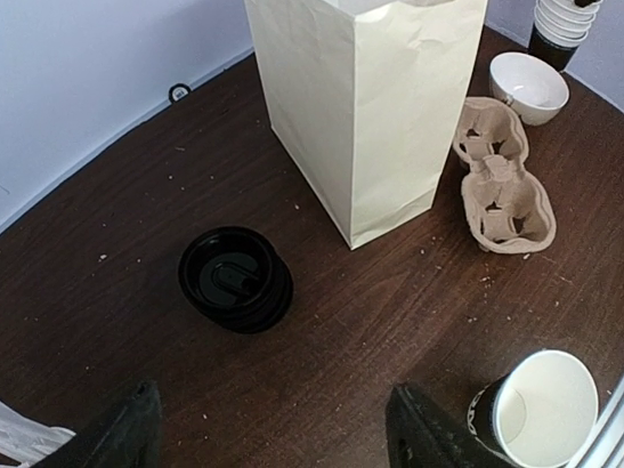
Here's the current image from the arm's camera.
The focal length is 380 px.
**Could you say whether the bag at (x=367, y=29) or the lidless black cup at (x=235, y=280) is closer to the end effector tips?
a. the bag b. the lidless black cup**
a

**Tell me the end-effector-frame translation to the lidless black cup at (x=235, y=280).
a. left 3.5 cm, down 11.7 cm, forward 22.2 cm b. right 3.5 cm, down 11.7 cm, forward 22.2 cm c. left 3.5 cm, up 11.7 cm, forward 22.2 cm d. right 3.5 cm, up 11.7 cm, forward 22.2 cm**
a

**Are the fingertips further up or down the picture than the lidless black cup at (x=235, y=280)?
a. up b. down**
b

